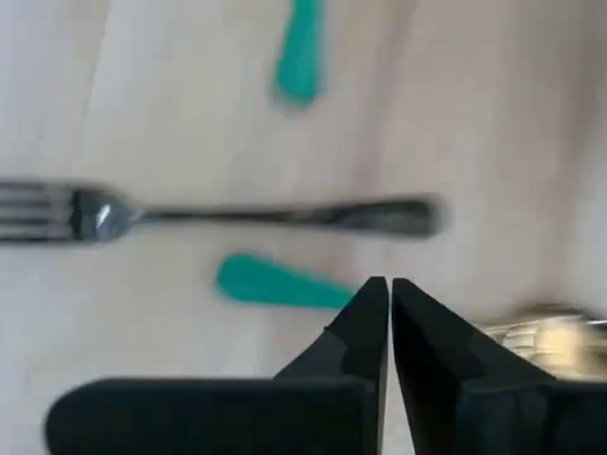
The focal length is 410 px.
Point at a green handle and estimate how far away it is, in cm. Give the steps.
Position in the image: (299, 63)
Opposite edges: (283, 52), (321, 53)
Size in pixels = √((321 − 283)² + (53 − 52)²) = 38 px
Physical size ≈ 1.7 cm
Distance = focal length × physical size / size in pixels = 410 × 1.7 / 38 = 18.3 cm
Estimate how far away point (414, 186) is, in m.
0.19
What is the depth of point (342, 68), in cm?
18.6
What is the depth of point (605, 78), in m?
0.21
